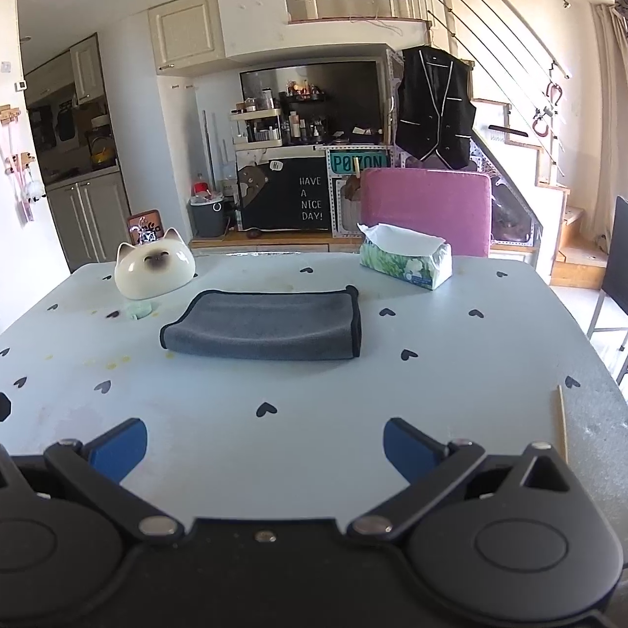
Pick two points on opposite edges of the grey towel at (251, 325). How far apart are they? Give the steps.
Physical span ≈ 29.1 cm
Opposite edges: (162, 328), (360, 322)
Span in the image = √((360 − 162)² + (328 − 322)²) = 198 px
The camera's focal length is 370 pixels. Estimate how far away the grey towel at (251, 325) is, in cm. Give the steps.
Distance = focal length × physical span ÷ span in the image = 370 × 29.1 ÷ 198 = 54.4 cm
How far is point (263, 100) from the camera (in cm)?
193.6
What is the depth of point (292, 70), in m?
2.008
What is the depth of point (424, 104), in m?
1.558
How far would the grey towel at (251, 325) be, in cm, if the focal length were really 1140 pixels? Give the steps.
Distance = focal length × physical span ÷ span in the image = 1140 × 29.1 ÷ 198 = 167.5 cm
